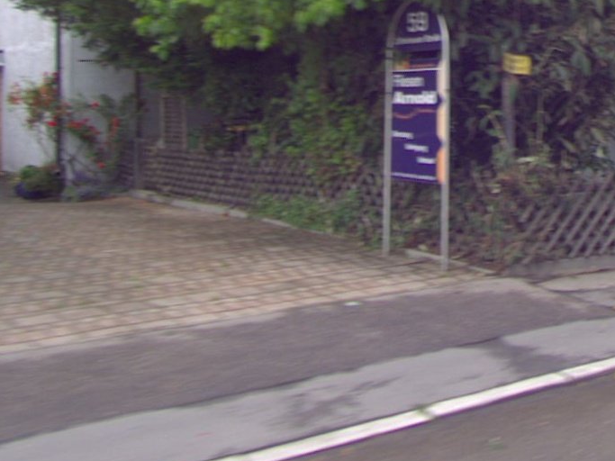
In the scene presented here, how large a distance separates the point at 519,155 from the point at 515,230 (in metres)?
0.66

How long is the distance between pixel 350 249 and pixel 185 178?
222 inches

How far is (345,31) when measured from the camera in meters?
9.37

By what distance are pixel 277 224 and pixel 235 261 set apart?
2325mm

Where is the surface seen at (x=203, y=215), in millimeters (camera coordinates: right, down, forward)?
(-1297, -206, 12245)

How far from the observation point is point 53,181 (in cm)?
1614

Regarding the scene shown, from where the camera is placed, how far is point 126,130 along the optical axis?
16.2 metres

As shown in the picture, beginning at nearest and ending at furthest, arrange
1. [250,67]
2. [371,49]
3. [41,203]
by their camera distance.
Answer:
1. [371,49]
2. [250,67]
3. [41,203]

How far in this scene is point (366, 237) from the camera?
31.0 feet

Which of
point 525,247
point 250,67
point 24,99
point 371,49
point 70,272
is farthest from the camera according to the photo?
point 24,99

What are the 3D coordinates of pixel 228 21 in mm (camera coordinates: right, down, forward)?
(-806, -2084, 9416)

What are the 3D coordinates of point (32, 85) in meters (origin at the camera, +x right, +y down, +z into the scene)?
(-5.06, -2.69, 18.05)

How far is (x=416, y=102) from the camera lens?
8.26m

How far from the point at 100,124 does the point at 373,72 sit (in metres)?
8.13

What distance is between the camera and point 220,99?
1239 cm

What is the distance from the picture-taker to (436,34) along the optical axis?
792cm

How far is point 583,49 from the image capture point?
24.0ft

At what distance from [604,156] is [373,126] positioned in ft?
8.63

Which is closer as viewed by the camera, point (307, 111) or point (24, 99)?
point (307, 111)

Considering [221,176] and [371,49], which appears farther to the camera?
[221,176]

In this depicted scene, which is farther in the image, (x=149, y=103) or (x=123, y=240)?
(x=149, y=103)

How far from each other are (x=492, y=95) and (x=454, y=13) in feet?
3.05

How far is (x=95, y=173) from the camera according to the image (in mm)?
15843
